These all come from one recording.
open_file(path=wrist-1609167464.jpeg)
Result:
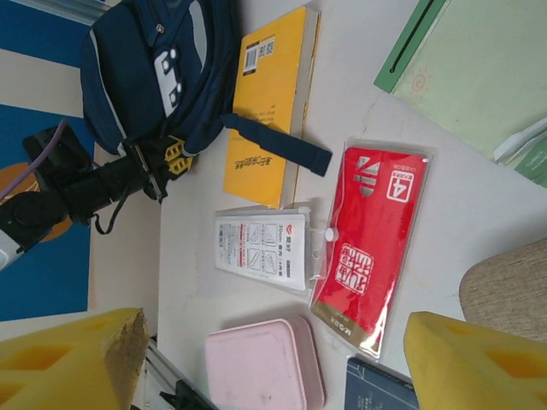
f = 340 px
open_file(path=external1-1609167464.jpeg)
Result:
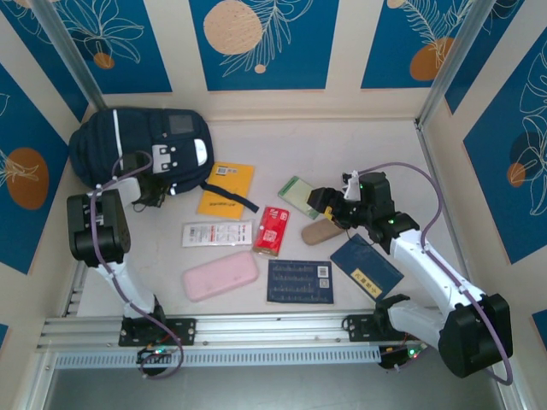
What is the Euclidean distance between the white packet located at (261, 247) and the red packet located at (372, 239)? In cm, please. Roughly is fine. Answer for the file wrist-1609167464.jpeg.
16 centimeters.

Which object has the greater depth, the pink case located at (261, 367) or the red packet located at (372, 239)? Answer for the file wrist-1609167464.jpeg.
The pink case.

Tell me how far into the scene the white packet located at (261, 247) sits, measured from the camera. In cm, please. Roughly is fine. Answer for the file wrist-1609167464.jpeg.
40 centimeters.

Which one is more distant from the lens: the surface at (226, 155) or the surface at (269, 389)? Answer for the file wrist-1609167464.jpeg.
The surface at (226, 155).

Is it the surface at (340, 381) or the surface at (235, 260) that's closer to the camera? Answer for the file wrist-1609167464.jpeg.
The surface at (340, 381).

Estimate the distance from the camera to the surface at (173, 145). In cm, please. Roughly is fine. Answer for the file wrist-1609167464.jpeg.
52 centimeters.

